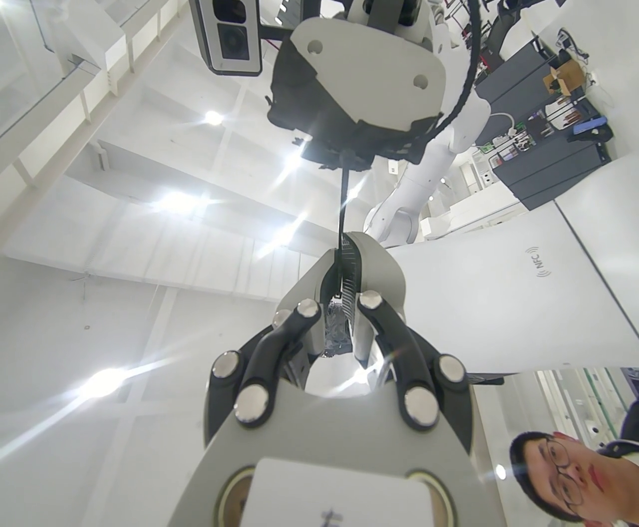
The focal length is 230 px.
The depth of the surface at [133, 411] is 135.7 in.
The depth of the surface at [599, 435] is 149.8 in.
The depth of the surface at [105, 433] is 126.4 in.
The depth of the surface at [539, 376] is 183.7 in.
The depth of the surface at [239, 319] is 186.9 in.
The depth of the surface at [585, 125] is 146.8 in.
